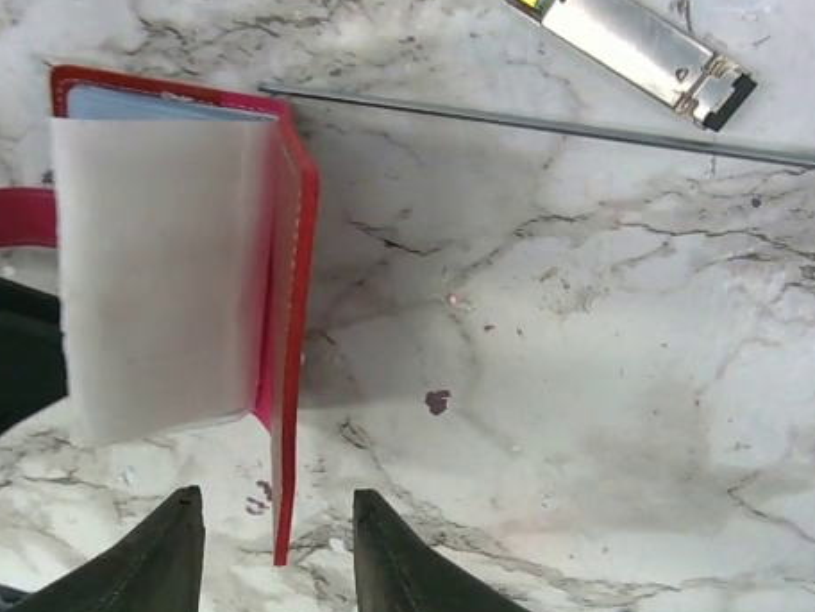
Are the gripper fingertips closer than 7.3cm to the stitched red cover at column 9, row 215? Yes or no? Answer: no
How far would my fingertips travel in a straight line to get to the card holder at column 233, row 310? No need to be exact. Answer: It's 8cm.
